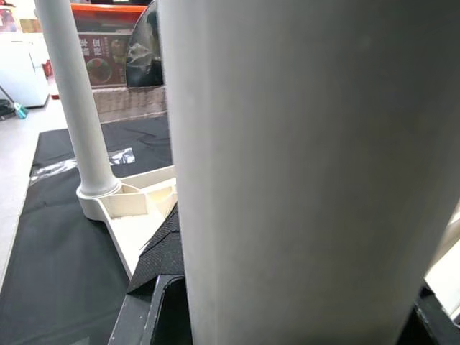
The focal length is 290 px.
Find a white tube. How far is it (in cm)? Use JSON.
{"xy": [99, 181], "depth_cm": 35.7}
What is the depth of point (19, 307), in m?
0.26
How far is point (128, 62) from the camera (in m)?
1.12
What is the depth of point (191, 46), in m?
0.05
